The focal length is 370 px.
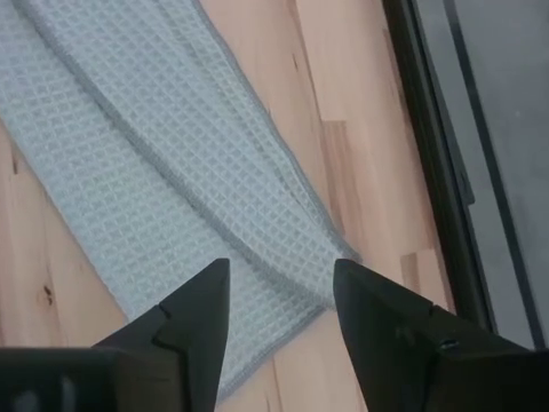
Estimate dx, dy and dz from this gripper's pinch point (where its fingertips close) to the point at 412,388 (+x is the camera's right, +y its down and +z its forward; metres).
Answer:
(0.022, 0.014, -0.042)

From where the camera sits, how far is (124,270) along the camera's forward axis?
0.703 feet

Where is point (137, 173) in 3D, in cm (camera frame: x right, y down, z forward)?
(-8.6, -2.1, 22.8)

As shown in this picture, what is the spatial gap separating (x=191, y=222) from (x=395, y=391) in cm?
18.3

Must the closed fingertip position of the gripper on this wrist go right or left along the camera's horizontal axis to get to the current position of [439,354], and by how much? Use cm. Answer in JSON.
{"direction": "right", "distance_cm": 2.3}

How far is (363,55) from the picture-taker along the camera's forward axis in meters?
0.33

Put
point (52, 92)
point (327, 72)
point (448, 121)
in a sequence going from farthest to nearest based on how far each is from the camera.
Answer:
point (448, 121), point (327, 72), point (52, 92)

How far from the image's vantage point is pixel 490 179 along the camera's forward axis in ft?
5.76

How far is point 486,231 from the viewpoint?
1.68 metres

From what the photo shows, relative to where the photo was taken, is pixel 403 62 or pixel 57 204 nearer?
pixel 57 204

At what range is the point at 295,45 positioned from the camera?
299 mm

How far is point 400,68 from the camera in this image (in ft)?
1.13

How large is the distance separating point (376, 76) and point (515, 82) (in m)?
2.05

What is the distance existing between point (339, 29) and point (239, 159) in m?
0.16

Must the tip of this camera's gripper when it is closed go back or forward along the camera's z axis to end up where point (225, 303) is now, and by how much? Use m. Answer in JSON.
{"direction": "back", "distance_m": 0.018}

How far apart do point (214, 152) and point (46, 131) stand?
10.3cm

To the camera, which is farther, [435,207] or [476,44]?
[476,44]

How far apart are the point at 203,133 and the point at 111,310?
127 mm

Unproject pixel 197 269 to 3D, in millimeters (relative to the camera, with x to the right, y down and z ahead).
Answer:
(-50, 40, 234)

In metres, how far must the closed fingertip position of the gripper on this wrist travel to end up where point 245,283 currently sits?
0.14

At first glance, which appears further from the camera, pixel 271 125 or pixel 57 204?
pixel 271 125

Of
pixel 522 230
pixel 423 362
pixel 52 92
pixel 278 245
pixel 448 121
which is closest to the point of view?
pixel 423 362

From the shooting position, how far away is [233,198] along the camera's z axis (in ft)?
0.83

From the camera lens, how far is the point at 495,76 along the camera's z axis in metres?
1.91

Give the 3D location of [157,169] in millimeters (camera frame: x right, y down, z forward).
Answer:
(-76, -23, 234)

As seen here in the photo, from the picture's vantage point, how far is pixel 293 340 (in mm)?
255
